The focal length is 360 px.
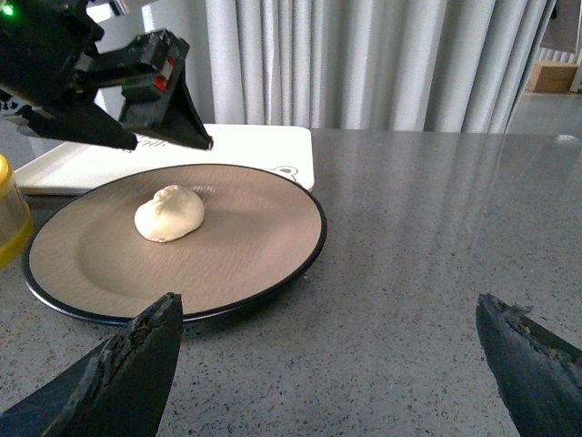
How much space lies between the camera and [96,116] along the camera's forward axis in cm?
25.9

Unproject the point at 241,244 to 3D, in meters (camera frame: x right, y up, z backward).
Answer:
(-0.042, -0.018, -0.304)

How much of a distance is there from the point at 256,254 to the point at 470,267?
0.192 m

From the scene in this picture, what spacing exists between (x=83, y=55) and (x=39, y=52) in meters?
0.026

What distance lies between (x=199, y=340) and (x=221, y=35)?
53.6 centimetres

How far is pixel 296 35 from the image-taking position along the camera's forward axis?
0.608 metres

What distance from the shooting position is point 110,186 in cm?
34.2

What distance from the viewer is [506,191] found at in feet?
1.524

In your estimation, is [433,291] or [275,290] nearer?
[275,290]

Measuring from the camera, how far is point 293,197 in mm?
335

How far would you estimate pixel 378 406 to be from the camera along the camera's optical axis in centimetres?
20.7

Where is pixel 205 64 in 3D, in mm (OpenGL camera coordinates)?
(-157, 292, -663)

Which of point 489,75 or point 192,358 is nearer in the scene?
point 192,358

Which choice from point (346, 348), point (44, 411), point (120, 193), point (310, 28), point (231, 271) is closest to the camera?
point (44, 411)

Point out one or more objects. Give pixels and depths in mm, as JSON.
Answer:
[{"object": "grey speckled tabletop", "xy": [436, 237], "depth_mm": 366}, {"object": "plate", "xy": [226, 246], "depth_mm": 301}]

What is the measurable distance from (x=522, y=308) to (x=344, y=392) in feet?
0.542

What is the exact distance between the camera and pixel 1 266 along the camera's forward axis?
310mm

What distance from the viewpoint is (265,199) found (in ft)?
1.141
